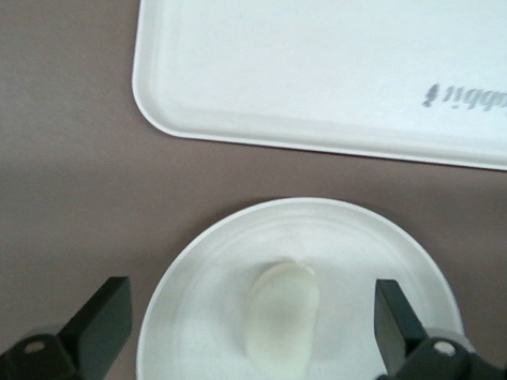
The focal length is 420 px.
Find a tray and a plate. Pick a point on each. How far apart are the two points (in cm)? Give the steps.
Tray: at (427, 24), depth: about 27.2 cm
Plate: at (191, 353), depth: about 25.8 cm
Offset across the image: about 26.0 cm
Depth offset = 27.2 - 25.8 = 1.4 cm
Distance = sqrt(offset across the image^2 + depth offset^2) = sqrt(26.0^2 + 1.4^2) = 26.0 cm
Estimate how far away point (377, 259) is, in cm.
26.2
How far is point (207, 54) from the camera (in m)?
0.263
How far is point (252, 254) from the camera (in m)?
0.259
